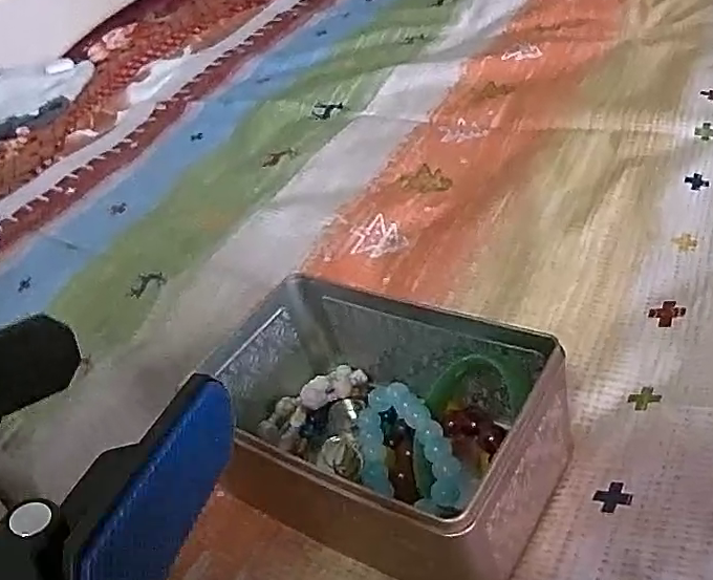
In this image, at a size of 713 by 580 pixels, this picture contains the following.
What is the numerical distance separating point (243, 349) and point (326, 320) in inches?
1.88

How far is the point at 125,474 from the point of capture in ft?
0.29

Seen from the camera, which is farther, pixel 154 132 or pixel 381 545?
pixel 154 132

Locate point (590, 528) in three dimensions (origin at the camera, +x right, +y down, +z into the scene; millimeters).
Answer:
(91, 100, 240)

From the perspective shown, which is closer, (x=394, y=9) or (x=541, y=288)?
(x=541, y=288)

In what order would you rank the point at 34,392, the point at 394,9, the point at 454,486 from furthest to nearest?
the point at 394,9, the point at 454,486, the point at 34,392

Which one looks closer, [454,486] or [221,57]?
[454,486]

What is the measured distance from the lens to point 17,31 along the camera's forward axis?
95.1 cm

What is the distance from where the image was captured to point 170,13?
0.97 m

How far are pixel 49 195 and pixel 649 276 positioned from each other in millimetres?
570

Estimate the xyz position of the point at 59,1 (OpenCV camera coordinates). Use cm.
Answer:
(-56.8, -48.8, 100.1)

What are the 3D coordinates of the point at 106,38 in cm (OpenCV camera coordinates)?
(-43.0, -39.0, 95.0)

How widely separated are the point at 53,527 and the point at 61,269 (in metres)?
0.48

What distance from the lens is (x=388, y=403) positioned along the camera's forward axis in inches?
11.96

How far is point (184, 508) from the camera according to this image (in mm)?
99

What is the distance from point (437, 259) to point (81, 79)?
2.258 feet

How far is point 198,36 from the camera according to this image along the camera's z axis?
87.0 cm

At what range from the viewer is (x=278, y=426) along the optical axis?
320 mm

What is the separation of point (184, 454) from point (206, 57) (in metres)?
0.80

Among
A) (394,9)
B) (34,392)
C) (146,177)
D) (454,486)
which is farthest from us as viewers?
(394,9)

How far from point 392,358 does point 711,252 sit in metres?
0.20

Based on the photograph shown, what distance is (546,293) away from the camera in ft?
1.15

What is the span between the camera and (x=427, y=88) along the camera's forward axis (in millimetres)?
567
